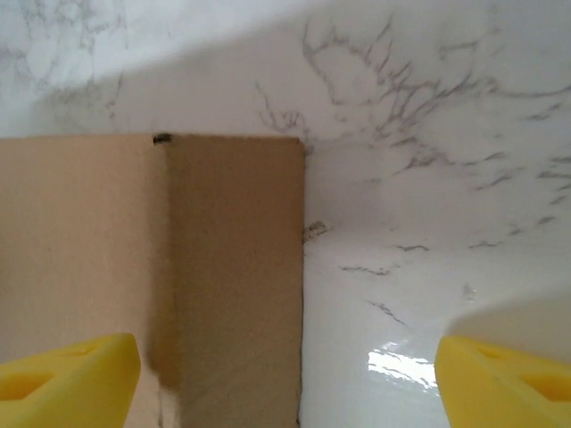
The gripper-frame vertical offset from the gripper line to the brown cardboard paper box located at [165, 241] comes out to 1.3 inches up.
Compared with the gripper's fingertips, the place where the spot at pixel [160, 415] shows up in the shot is lower.
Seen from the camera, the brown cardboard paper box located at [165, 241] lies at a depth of 3.2 inches.
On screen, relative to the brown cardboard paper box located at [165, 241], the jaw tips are lower.
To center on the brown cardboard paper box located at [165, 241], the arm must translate left.
